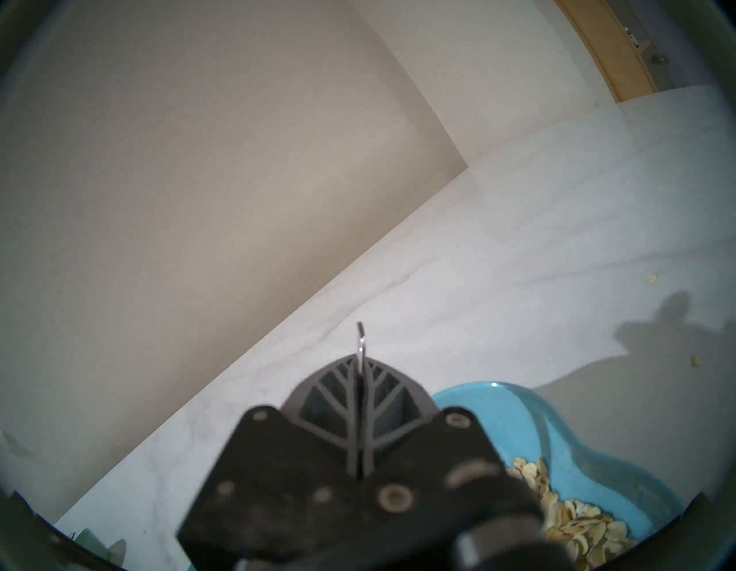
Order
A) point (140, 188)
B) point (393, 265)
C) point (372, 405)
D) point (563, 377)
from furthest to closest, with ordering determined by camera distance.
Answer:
point (140, 188) → point (393, 265) → point (563, 377) → point (372, 405)

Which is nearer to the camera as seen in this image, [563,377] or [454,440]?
[454,440]

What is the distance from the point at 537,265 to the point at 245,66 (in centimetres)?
96.9

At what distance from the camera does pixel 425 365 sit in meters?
0.243

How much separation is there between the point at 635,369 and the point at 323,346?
36.7cm

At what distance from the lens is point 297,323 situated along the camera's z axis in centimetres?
63.0

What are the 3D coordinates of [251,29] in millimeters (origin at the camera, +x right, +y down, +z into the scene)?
(-354, -797, 733)

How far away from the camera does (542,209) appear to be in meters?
0.332

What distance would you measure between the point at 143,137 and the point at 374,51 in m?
0.788

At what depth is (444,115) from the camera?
0.930 metres

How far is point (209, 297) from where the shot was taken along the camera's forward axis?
81.2cm

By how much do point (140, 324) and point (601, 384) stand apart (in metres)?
1.015

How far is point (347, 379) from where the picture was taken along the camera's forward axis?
0.101 meters

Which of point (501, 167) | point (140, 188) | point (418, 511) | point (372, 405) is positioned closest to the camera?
point (418, 511)

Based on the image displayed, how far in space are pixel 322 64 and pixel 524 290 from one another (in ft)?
3.141

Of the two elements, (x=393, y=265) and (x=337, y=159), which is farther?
(x=337, y=159)

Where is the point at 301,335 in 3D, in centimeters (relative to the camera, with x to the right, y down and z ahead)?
(-12.0, 10.1, 53.9)

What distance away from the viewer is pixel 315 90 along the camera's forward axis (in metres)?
0.826

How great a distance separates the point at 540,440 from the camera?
10.6cm

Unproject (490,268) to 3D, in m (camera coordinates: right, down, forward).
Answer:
(0.141, -0.016, 0.304)

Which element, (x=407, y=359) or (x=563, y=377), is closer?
(x=563, y=377)

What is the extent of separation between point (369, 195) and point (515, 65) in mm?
555

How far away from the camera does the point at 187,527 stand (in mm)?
39
